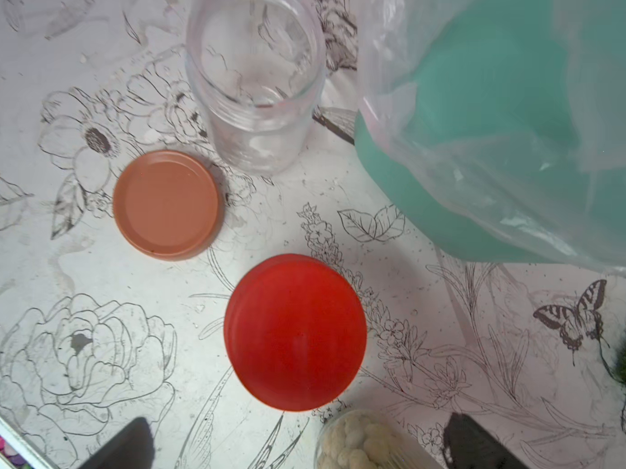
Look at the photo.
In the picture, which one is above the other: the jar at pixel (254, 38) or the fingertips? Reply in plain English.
In the picture, the jar at pixel (254, 38) is above the fingertips.
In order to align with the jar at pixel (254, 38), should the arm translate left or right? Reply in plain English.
The jar at pixel (254, 38) lies to the gripper's left.
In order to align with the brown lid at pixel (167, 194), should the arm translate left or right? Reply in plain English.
The brown lid at pixel (167, 194) lies to the gripper's left.
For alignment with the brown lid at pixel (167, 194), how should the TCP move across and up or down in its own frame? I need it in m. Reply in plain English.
The in-plane displacement from the gripper axis to the brown lid at pixel (167, 194) amounts to 0.107 meters to the left and 0.025 meters up.
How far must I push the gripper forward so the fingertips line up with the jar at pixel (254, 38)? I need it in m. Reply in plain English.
The forward distance from the fingertips along the gripper's pointing direction to the jar at pixel (254, 38) is 0.161 meters.
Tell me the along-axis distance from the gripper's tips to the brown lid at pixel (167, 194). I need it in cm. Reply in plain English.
The brown lid at pixel (167, 194) lies ahead of the gripper tips, along the gripper axis, by 17.5 centimeters.
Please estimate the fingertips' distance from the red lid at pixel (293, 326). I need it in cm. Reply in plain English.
Measured at the fingertips, my distance to the red lid at pixel (293, 326) is 4.9 centimeters.
